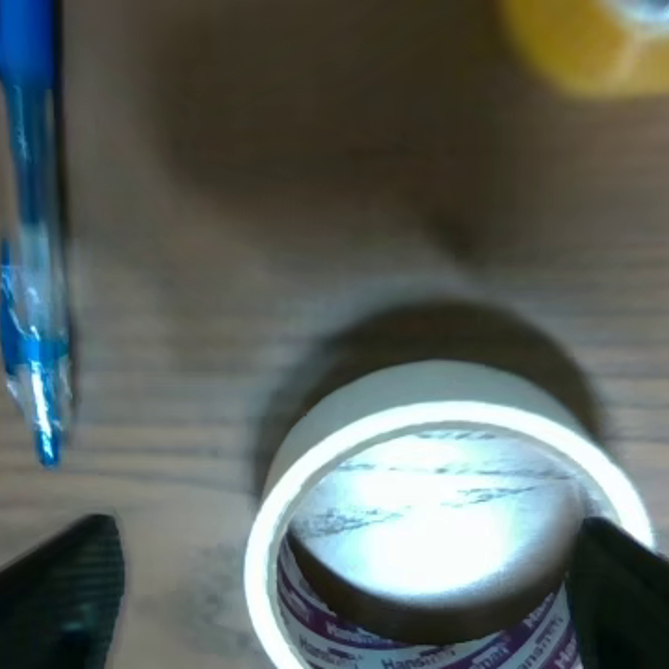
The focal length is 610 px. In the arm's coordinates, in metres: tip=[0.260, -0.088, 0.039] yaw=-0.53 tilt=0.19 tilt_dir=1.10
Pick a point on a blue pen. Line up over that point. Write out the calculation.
Blue pen: at (32, 294)
Where the gripper would land: (337, 453)
Gap right in the image ≈ -0.070 m
Gap up in the image ≈ 0.030 m
Image right, in the arm's axes = (cos(yaw), sin(yaw)) = (cos(-0.53), sin(-0.53)) = (0.863, -0.506)
Image up, in the arm's axes = (-sin(yaw), cos(yaw)) = (0.506, 0.863)
Move = gap right × image right + gap up × image up = -0.070 × (0.863, -0.506) + 0.030 × (0.506, 0.863) = (-0.045, 0.061) m
New position = tip + move = (0.260, -0.088) + (-0.045, 0.061) = (0.215, -0.027) m
Length of the move = √((-0.045)² + 0.061²) = 0.076 m
Lined up to begin with (within 0.02 m)? 0.076 ≥ 0.02, so no
